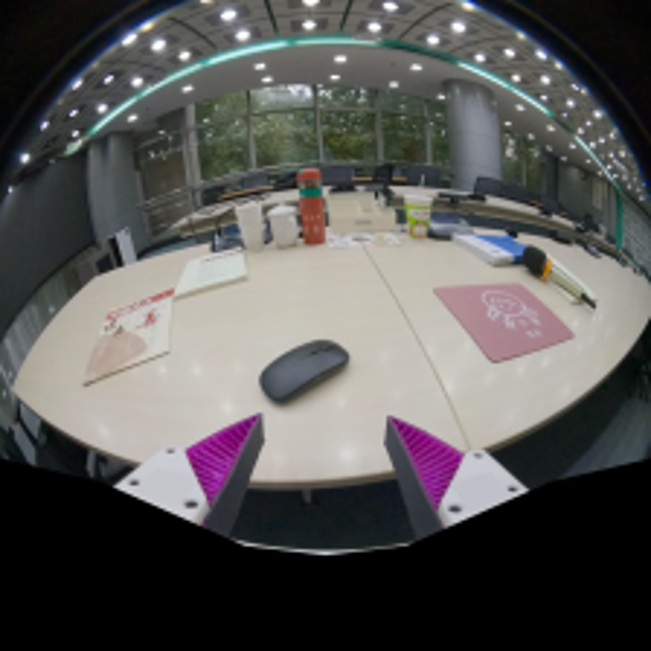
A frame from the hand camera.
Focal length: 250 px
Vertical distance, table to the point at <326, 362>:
2.1 cm
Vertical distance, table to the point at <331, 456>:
0.0 cm
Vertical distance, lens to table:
22.5 cm
